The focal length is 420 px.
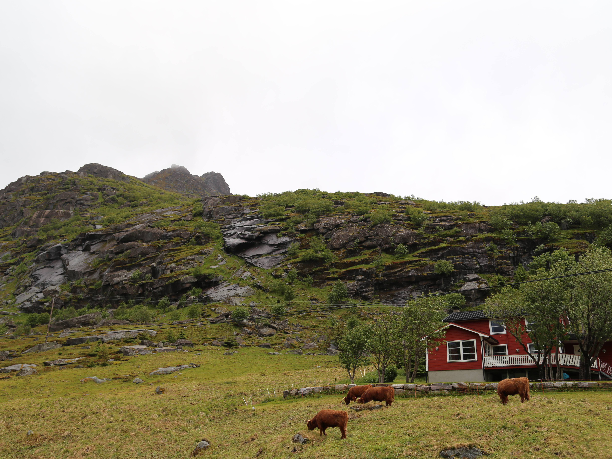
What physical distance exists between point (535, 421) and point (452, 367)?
25786 millimetres

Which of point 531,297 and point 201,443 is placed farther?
point 531,297

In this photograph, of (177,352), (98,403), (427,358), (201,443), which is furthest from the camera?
(177,352)

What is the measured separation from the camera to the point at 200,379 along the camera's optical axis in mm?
46890

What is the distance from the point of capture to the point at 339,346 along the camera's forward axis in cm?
4344

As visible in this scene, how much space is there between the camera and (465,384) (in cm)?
2904

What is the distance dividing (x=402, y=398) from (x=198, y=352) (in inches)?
1641

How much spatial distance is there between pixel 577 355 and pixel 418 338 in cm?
1582

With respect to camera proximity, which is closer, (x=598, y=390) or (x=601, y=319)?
(x=598, y=390)

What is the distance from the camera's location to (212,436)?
83.4 feet

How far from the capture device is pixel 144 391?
1619 inches

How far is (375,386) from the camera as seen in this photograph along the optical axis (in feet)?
90.6

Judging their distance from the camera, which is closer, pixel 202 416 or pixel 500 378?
pixel 202 416

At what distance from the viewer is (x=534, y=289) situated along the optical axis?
36.8 metres

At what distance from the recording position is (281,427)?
80.7 ft

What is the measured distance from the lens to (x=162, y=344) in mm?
66429

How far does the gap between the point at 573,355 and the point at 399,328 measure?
16.5 meters

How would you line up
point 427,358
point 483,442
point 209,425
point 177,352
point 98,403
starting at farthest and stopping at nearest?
point 177,352 → point 427,358 → point 98,403 → point 209,425 → point 483,442

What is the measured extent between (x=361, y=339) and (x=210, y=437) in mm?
18987

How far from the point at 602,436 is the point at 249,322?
64524 mm

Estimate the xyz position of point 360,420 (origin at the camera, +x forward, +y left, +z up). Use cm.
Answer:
(2290, -294, -1038)

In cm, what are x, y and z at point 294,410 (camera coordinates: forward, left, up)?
(2943, 86, -1273)

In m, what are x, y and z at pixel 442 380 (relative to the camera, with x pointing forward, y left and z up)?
(43.48, -13.99, -15.49)
